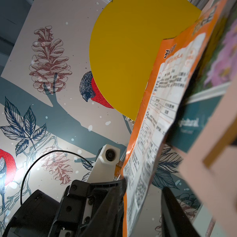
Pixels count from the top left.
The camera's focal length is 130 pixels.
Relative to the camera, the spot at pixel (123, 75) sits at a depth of 21.0 cm.
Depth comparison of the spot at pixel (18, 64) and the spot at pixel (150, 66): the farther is the spot at pixel (18, 64).
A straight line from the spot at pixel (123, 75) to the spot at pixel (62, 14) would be 51.0 cm long.
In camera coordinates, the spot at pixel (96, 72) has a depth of 21.2 cm.
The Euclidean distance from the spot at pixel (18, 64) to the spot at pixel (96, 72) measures 53.1 cm.
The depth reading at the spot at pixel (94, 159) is 59.4 cm.
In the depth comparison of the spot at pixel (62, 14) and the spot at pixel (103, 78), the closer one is the spot at pixel (103, 78).
